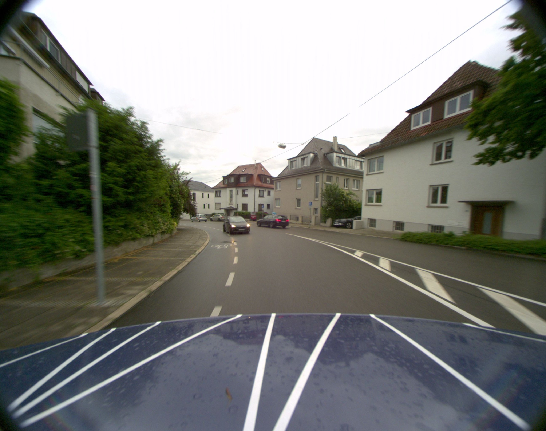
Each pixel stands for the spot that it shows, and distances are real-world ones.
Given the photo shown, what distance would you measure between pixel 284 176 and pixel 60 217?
28397mm

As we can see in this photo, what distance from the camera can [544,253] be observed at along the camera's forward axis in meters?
6.78

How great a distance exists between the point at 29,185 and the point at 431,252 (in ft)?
46.7

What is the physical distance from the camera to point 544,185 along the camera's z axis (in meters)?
9.24

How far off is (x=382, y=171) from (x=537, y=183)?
10539 mm

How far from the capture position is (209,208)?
183 feet

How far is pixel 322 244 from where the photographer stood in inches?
418

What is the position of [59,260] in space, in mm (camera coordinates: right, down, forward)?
(-4844, 954, 4320)

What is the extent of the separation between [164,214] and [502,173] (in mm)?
19154

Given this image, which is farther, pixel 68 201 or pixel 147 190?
pixel 147 190

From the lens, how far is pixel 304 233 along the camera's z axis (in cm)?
1625

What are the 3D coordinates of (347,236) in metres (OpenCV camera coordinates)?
(5.76, 1.48, 14.94)

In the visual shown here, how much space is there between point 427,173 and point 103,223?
18.7 metres

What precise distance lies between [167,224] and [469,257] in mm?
15604

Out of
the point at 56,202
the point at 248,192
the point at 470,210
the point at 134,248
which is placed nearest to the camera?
the point at 56,202

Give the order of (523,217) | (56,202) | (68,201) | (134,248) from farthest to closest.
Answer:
(523,217) > (134,248) > (56,202) > (68,201)

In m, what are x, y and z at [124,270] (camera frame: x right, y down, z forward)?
(-4.34, 1.52, 5.57)

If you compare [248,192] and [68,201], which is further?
[248,192]

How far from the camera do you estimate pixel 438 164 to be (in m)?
13.4

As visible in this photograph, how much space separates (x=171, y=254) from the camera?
8026mm

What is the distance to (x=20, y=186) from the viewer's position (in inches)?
173

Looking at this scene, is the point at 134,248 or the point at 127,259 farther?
the point at 134,248

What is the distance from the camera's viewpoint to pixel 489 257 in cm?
805
